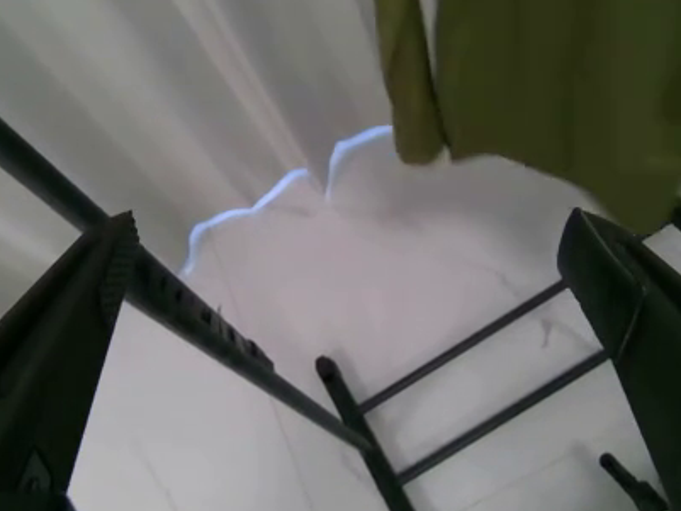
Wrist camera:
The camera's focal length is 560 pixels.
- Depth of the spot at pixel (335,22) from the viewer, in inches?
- Somewhere near 42.9 inches.
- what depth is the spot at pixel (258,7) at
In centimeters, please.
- 98.9 centimeters, roughly.
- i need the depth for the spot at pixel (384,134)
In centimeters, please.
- 137.7 centimeters.
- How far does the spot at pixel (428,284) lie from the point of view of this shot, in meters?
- Roughly 1.154 meters.
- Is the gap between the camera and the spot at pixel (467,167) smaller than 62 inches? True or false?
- true
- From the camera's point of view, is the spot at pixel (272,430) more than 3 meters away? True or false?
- false
